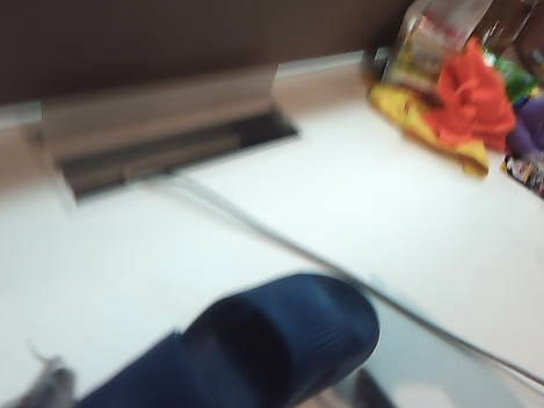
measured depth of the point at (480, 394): 61.2 centimetres
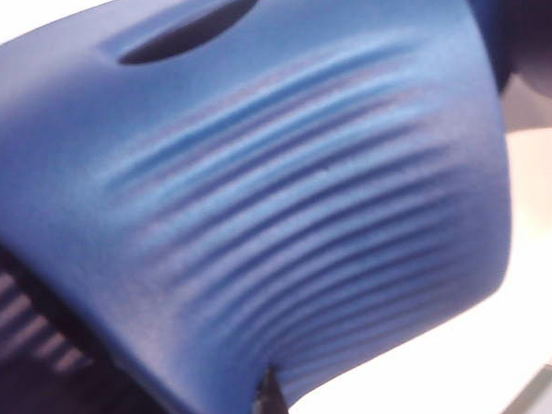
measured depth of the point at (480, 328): 24.5 centimetres
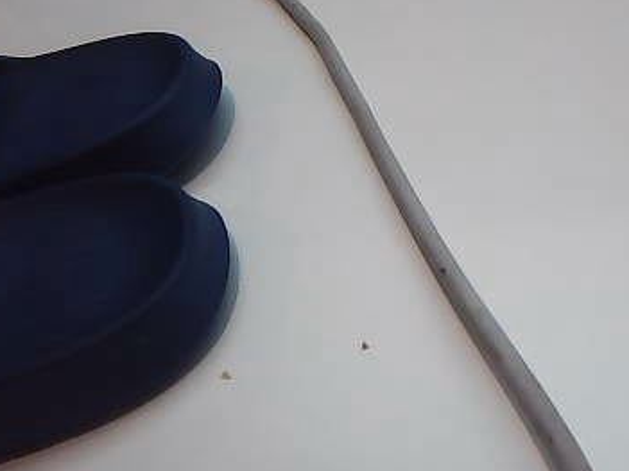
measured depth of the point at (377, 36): 34.1 centimetres
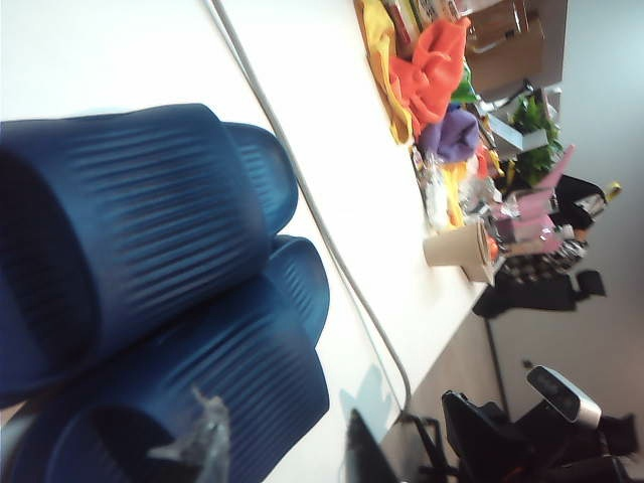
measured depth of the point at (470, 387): 381.0 centimetres
